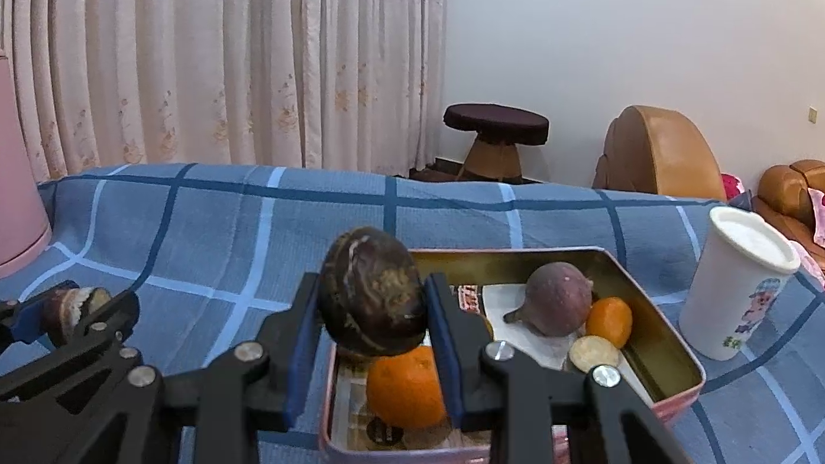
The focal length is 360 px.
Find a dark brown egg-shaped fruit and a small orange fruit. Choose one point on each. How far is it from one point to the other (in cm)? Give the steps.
Dark brown egg-shaped fruit: at (370, 285), depth ≈ 10.3 cm
Small orange fruit: at (610, 314), depth ≈ 19.0 cm
Difference across the image ≈ 16.6 cm
Depth difference = 19.0 - 10.3 = 8.7 cm
Total distance = √(difference across the image² + depth difference²) = √(16.6² + 8.7²) = 18.7 cm
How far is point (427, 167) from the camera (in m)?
2.576
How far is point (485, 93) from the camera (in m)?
2.360
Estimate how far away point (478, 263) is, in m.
0.246
